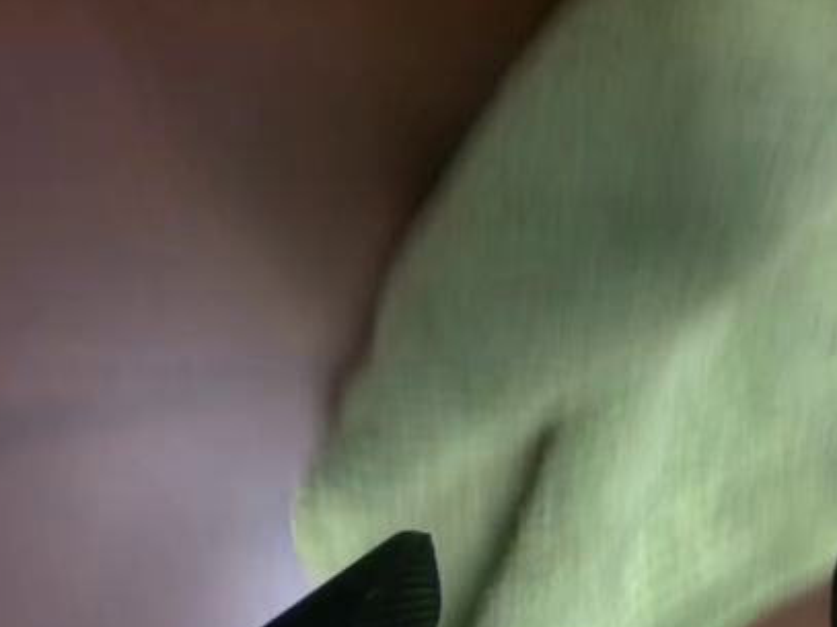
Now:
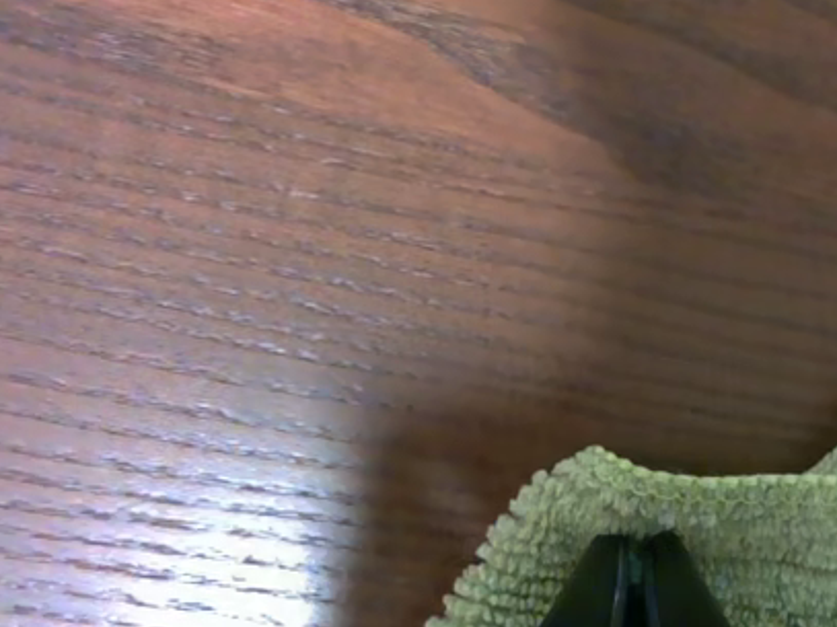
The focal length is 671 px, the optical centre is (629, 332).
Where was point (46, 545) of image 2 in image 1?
out of view
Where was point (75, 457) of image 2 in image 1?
out of view
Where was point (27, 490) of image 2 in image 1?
out of view
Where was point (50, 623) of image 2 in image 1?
out of view
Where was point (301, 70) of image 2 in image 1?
out of view
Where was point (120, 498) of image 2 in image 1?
out of view
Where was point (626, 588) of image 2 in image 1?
on the gripper
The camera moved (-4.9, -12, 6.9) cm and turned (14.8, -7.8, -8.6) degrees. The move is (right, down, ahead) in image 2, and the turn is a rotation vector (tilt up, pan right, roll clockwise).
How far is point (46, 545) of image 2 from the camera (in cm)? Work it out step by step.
In image 1: out of view, so can't triangulate
Depth by eye ≈ 8.5 cm
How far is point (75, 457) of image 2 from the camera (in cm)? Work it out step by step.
In image 1: out of view, so can't triangulate
Depth by eye ≈ 8.7 cm
